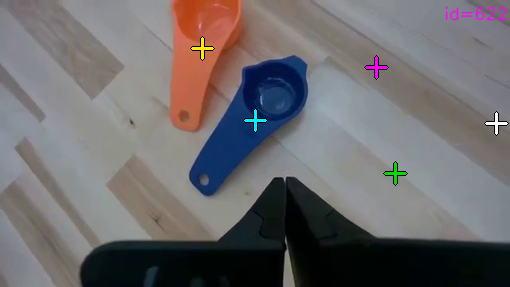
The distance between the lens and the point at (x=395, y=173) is 20cm.
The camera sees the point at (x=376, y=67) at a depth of 22cm.
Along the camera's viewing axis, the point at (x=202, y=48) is 21cm out.
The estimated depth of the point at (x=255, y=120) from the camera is 20cm.
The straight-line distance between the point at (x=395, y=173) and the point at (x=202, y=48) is 18cm.
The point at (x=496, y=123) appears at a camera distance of 20cm.
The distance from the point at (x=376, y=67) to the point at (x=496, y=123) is 10cm.
